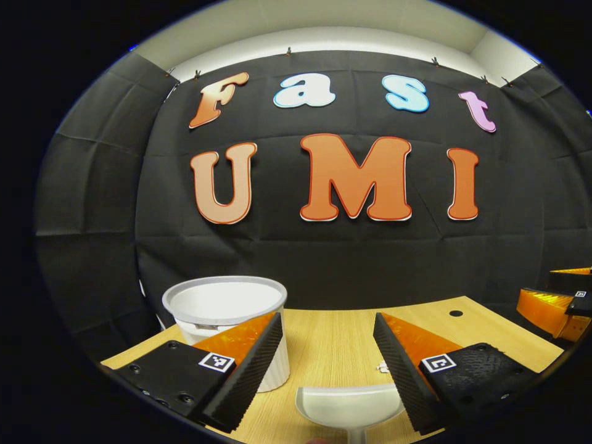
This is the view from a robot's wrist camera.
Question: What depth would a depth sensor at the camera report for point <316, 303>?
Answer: About 590 mm.

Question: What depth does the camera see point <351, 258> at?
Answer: About 565 mm.

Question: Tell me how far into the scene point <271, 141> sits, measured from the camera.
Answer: About 580 mm.

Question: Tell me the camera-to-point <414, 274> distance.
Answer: About 542 mm.

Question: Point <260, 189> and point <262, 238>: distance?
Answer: About 172 mm.

